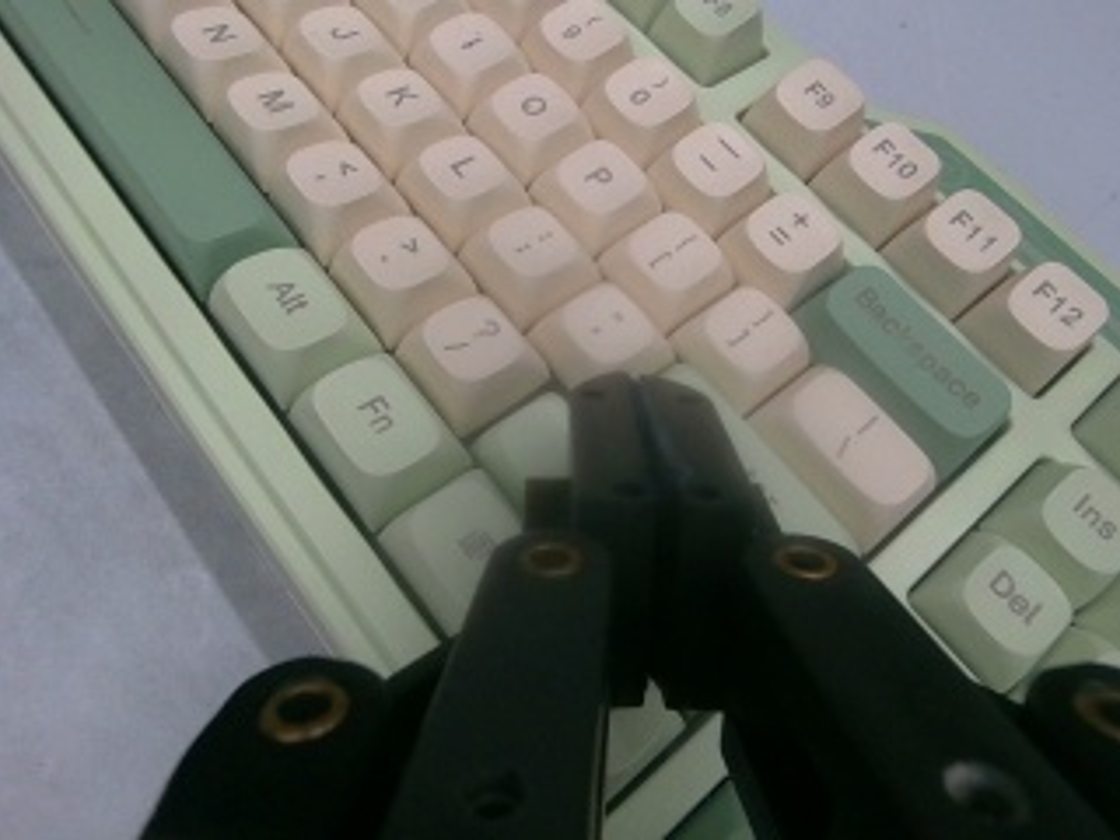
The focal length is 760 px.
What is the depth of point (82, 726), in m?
0.107
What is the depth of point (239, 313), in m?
0.110
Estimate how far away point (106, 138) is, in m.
0.122
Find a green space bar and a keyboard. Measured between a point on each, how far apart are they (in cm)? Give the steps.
Green space bar: pixel (211, 222), depth ~ 11.7 cm
Keyboard: pixel (407, 208), depth ~ 12.7 cm
Offset in the image plane ~ 2.8 cm
Depth offset = 12.7 - 11.7 = 1.0 cm
Straight-line distance = sqrt(offset in the image plane**2 + depth offset**2) = sqrt(2.8**2 + 1.0**2) = 3.0 cm
